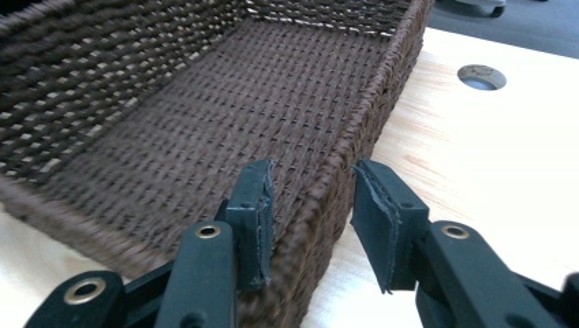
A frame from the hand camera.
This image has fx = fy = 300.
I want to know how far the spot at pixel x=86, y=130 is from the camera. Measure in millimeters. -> 275 millimeters
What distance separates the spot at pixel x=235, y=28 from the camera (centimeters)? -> 39.2 centimeters
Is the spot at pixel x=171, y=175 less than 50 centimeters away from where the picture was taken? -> yes
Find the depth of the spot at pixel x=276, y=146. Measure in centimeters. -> 26.1 centimeters
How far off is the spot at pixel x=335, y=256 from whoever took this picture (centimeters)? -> 21.1 centimeters
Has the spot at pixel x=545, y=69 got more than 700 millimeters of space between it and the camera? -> no
